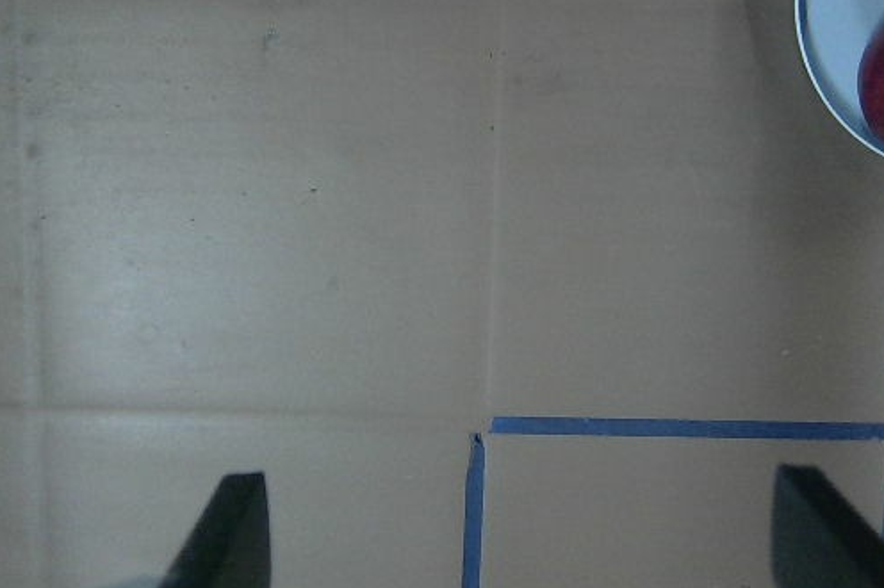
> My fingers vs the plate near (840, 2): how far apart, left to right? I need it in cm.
right by 18.6
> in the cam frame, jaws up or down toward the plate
up
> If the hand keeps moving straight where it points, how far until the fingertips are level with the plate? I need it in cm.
27.6
